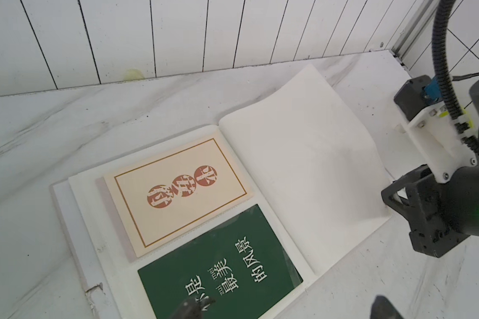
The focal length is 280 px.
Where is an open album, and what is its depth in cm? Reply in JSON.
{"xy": [306, 166], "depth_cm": 40.9}
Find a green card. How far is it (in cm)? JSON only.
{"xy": [223, 279], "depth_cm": 29.6}
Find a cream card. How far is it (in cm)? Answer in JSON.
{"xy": [174, 192], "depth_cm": 33.1}
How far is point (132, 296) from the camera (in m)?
0.27
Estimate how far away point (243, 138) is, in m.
0.40
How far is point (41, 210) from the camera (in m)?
0.28
